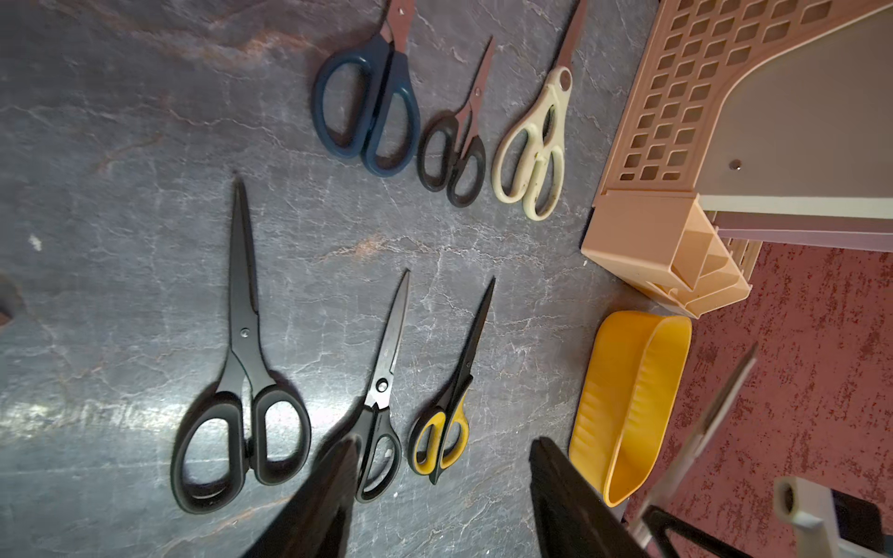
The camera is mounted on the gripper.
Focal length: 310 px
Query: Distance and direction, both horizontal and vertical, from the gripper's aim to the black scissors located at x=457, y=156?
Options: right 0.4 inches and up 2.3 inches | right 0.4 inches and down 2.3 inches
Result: right 0.4 inches and up 2.3 inches
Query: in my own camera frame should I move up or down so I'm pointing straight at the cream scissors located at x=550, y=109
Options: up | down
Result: up
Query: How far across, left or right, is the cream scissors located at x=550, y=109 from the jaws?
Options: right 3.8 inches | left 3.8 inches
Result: right 3.8 inches
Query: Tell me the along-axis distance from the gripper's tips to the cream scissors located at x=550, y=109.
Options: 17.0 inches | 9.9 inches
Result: 9.9 inches
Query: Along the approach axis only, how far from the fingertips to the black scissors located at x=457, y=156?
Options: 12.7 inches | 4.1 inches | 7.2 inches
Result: 7.2 inches
